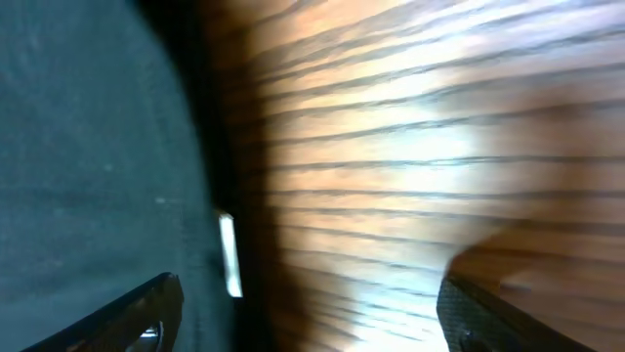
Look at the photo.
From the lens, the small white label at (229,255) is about five inches away.
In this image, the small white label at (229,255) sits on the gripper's left.
